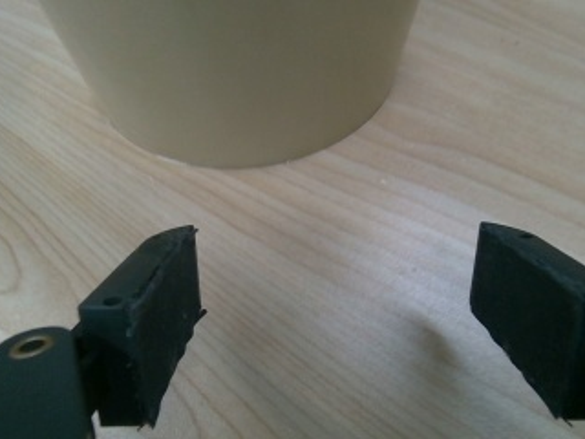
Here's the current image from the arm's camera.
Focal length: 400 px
The z-distance from the camera to point (320,172) is 6 inches.
Of point (423,363) and point (476,127), the camera is closer to point (423,363).
Point (320,172) and point (238,385) are 3 inches apart.
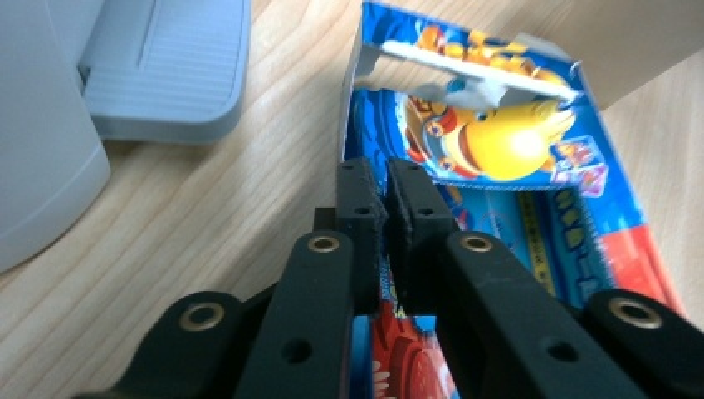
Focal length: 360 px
The z-distance from the camera to point (671,42) is 6 inches.
Of point (332,138) and point (88,148), the camera is closer to point (88,148).
Point (671,42) and point (37,379) are 10 inches apart.
